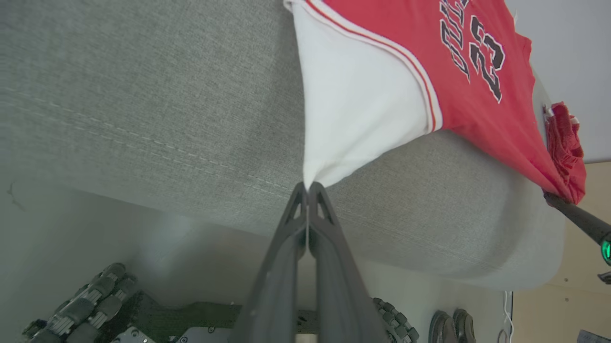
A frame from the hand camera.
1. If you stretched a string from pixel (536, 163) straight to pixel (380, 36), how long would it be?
268 mm
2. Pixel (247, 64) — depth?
142 mm
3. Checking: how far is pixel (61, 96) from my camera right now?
112 mm
